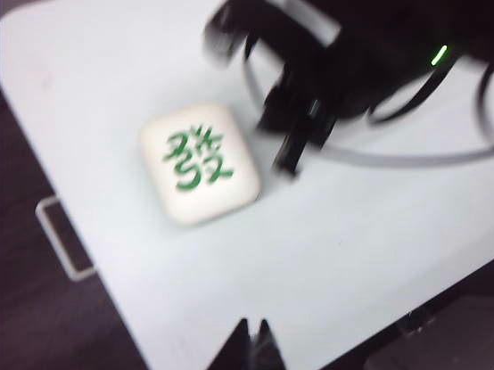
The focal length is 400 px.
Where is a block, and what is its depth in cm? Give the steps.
Pixel: (201, 165)
Opposite edges: (180, 110), (220, 215)
Apparent size = √((220 - 180)² + (215 - 110)²) = 112 px
Real size ≈ 9.6 cm
Distance from the camera = focal length × real size / apparent size = 400 × 9.6 / 112 = 34.3 cm
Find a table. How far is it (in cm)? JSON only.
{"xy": [373, 226], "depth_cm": 41.0}
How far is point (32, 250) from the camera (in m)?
1.003
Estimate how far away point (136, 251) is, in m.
0.388
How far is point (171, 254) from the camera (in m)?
0.390
